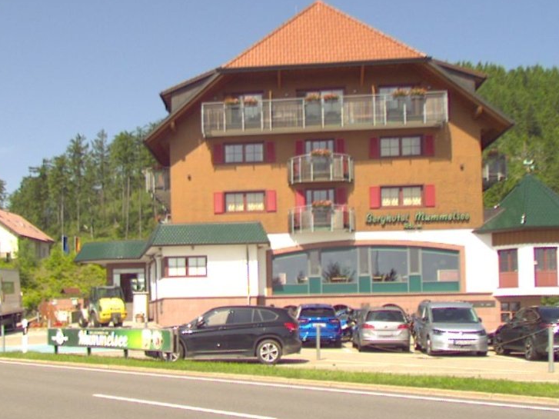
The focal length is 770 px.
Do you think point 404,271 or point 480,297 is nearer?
point 480,297

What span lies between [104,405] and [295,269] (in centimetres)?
4055

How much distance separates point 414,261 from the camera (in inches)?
2047

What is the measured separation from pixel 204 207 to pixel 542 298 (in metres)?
20.1

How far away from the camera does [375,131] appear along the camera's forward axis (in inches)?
1846

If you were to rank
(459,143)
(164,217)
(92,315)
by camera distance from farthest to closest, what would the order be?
(164,217)
(459,143)
(92,315)

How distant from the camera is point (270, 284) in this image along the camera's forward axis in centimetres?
4578

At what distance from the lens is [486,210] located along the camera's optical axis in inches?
1827

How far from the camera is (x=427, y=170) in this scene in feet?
153

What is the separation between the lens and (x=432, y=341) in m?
25.2

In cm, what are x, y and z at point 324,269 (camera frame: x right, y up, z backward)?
(286, -384, -5095)

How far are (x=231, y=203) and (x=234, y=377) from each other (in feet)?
105

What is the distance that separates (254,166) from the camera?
153 ft

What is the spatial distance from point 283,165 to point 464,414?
37010 millimetres

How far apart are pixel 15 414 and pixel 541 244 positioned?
39.2m

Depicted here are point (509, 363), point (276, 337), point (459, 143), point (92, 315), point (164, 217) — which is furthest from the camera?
point (164, 217)

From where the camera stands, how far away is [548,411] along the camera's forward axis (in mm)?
10383

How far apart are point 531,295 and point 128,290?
29.7 metres

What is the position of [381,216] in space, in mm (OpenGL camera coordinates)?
(5878, -462, -46182)

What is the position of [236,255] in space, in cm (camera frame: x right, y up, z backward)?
(-252, -258, -4472)

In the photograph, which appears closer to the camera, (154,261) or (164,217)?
(154,261)

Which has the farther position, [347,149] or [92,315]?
[347,149]

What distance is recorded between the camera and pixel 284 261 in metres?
46.1
